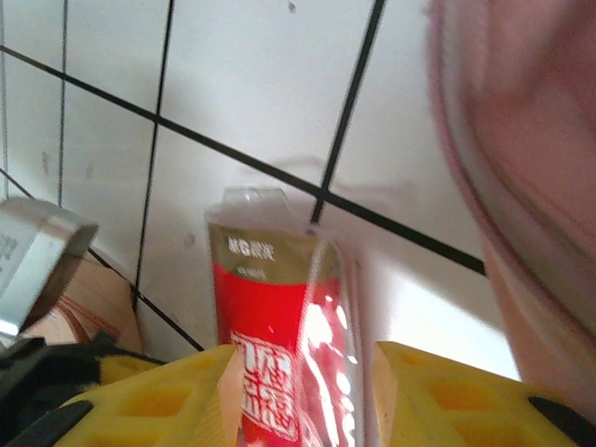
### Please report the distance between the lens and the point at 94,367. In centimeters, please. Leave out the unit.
15.2

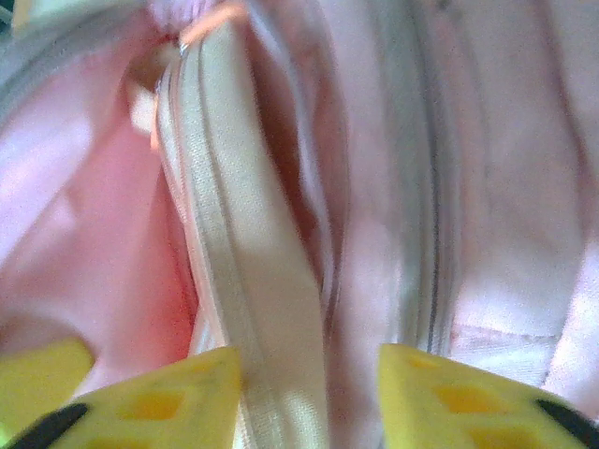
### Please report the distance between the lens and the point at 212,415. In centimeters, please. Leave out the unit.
6.9

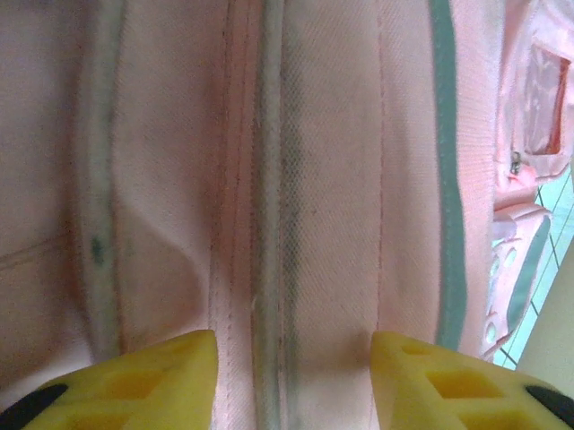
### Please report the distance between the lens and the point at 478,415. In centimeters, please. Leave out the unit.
5.9

